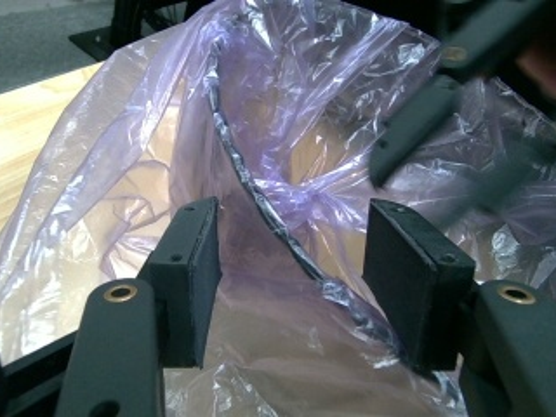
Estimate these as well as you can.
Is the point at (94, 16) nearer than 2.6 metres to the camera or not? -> yes
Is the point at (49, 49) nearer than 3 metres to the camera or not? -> yes
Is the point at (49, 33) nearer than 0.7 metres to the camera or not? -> no
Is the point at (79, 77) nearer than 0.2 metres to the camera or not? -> no
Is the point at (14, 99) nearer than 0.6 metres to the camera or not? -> yes
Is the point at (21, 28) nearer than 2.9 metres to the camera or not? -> yes
